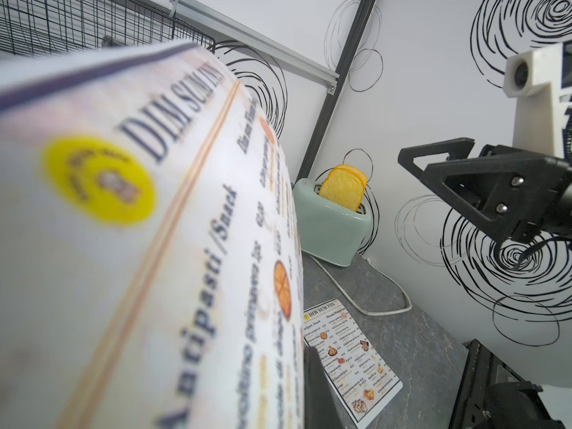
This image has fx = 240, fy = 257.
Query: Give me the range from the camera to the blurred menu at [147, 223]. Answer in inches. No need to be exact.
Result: About 2 inches
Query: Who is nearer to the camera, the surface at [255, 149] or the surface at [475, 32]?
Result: The surface at [255, 149]
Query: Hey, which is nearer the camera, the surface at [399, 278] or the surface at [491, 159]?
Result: The surface at [491, 159]
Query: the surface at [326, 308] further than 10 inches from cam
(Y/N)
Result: Y
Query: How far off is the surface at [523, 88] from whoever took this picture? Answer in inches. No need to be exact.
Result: About 7 inches
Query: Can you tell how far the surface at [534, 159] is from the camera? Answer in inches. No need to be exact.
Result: About 6 inches
